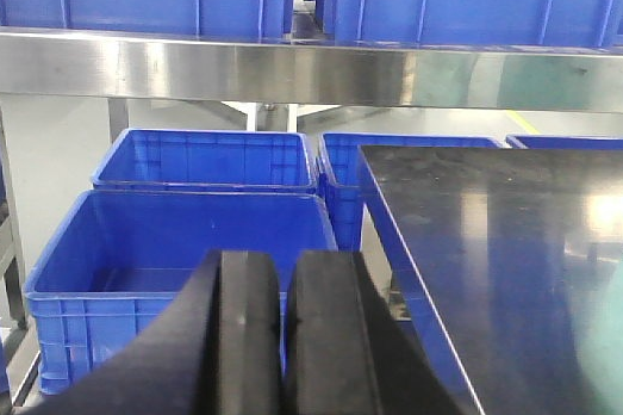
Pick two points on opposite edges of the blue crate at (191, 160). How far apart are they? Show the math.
True size ≈ 43.8 cm
Edge pixels: (104, 158), (311, 163)
Size in the image = sqrt((311 - 104)^2 + (163 - 158)^2) = 207 px
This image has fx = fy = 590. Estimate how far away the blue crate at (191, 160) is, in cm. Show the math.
Depth = focal length * true size / size in the image = 590 * 43.8 / 207 = 124.8 cm
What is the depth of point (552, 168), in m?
0.578
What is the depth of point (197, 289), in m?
0.104
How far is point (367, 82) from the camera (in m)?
0.586
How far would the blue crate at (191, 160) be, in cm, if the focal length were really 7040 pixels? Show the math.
Depth = focal length * true size / size in the image = 7040 * 43.8 / 207 = 1489.6 cm
